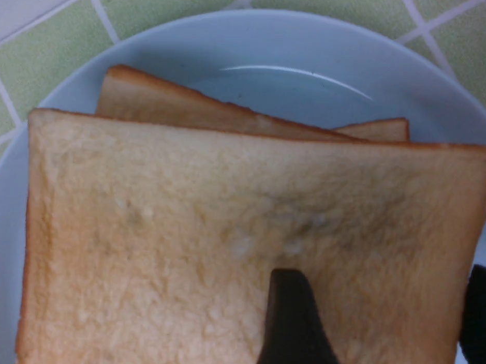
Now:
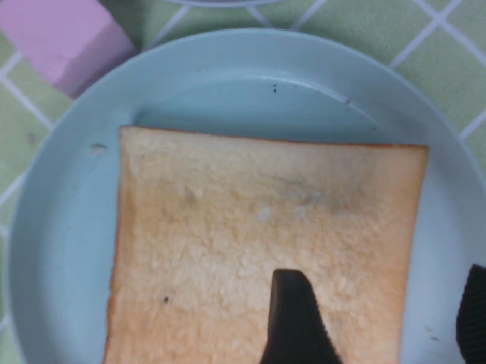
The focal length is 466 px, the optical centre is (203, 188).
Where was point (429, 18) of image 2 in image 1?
out of view
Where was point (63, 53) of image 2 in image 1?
out of view
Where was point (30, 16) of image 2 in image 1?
out of view
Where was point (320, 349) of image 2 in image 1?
on the gripper
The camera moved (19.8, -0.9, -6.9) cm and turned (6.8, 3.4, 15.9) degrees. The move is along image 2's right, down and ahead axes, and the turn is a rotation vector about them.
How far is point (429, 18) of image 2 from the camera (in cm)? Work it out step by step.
Same point in image 1: out of view, so can't triangulate
Depth: about 21.3 cm
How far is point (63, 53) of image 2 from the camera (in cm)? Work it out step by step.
Same point in image 1: out of view, so can't triangulate
Depth: about 19.5 cm
